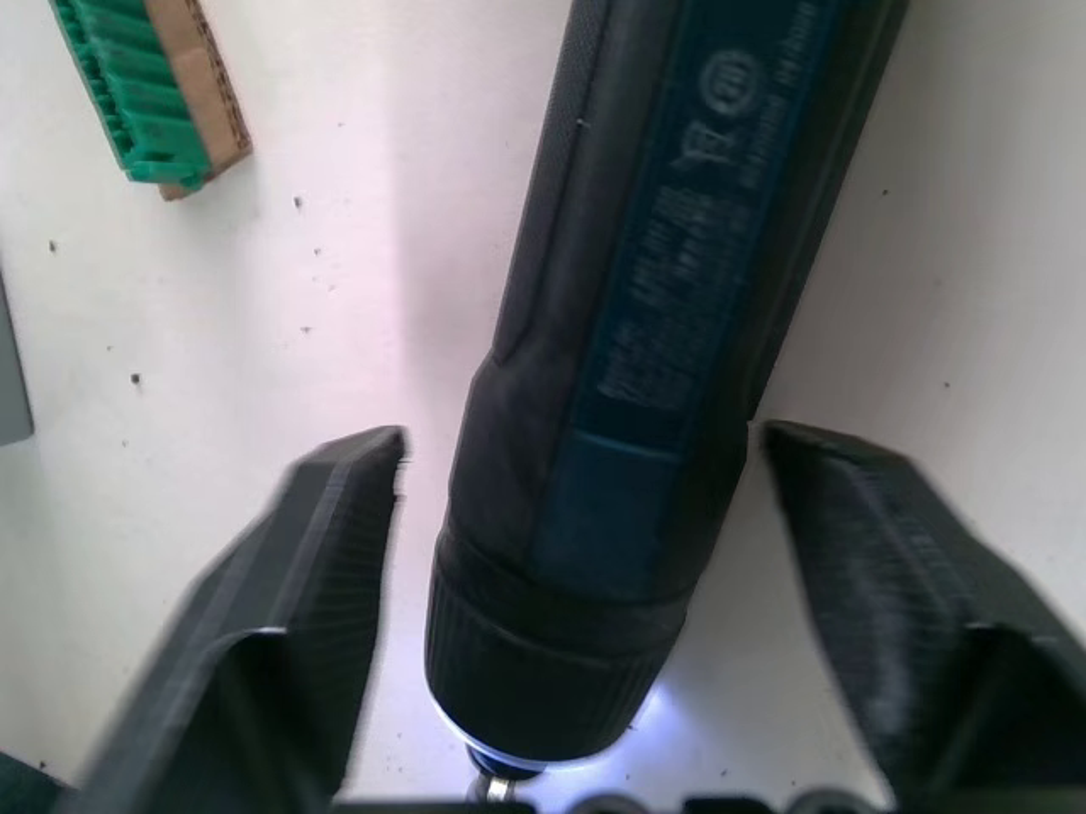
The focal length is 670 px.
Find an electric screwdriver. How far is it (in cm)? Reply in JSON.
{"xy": [703, 122], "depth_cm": 6.7}
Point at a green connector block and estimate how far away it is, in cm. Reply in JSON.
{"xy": [111, 34], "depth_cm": 11.8}
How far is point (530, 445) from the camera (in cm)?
8.3
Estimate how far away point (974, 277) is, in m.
0.080
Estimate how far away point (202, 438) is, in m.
0.150
